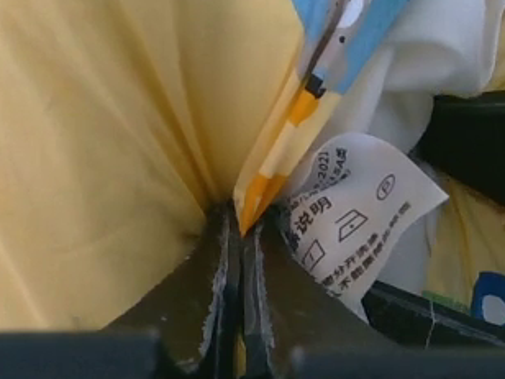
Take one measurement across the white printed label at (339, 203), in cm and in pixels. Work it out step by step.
Real span ≈ 2.4 cm
Endpoints: (295, 171), (395, 243)
Apparent span = √((395 − 295)² + (243 − 171)²) = 123 px
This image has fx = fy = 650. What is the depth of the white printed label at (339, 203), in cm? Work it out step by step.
Distance from the camera = focal length × real span ÷ apparent span = 650 × 2.4 ÷ 123 = 12.7 cm
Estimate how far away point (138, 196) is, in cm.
12.2
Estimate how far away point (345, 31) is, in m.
0.11
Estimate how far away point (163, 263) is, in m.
0.13
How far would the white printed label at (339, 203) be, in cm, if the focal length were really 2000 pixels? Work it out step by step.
Distance from the camera = focal length × real span ÷ apparent span = 2000 × 2.4 ÷ 123 = 39.0 cm
